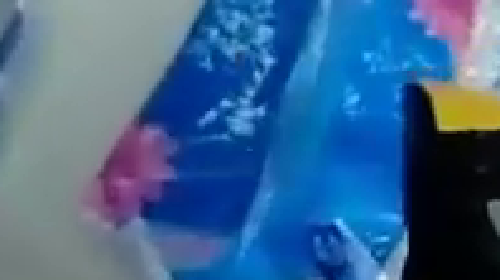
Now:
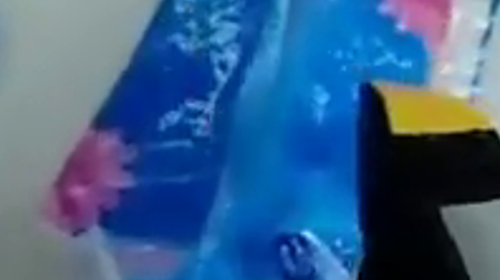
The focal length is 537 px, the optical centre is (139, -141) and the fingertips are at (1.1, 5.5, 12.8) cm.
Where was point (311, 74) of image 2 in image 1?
[345, 75]
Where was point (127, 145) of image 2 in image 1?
[170, 138]
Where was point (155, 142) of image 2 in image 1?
[195, 137]
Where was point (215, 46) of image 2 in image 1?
[254, 48]
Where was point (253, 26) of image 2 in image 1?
[292, 29]
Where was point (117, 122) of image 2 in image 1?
[159, 118]
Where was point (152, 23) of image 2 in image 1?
[194, 26]
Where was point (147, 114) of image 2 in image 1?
[188, 112]
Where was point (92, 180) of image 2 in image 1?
[135, 173]
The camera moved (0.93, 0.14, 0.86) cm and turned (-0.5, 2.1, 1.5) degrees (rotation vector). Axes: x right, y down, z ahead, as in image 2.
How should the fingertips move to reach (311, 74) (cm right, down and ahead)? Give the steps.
Same point in image 1: (345, 75)
Lens distortion: too large to triangulate
Depth by eye ~ 12.6 cm
Right of the camera ~ 4.5 cm
Down from the camera ~ 5.6 cm
Offset = (right, down, depth) - fingertips = (4.5, 5.6, 12.6) - (1.1, 5.5, 12.8) = (3.4, 0.1, -0.2) cm
Would closing now pinch that exact spot? maybe
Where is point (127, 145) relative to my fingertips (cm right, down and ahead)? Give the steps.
Same point in image 1: (170, 138)
Lens distortion: too large to triangulate
Depth by eye ~ 13.9 cm
Right of the camera ~ -0.3 cm
Down from the camera ~ 8.3 cm
Offset = (right, down, depth) - fingertips = (-0.3, 8.3, 13.9) - (1.1, 5.5, 12.8) = (-1.4, 2.8, 1.1) cm
Would closing now pinch that exact spot? no
